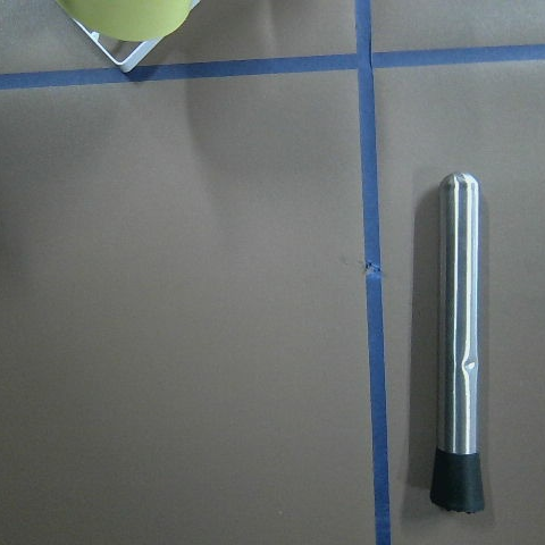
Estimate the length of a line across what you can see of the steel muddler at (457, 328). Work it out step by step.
Physical span ≈ 21.4 cm
Edge pixels: (457, 174), (457, 511)
Span in the image = 511 - 174 = 337 px
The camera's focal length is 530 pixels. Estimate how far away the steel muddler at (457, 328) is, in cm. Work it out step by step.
Distance = focal length · physical span / span in the image = 530 · 21.4 / 337 = 33.7 cm
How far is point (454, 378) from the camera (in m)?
0.336
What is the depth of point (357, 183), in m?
0.341
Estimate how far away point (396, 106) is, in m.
0.339
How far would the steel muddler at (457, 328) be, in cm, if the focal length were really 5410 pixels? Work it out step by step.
Distance = focal length · physical span / span in the image = 5410 · 21.4 / 337 = 343.5 cm
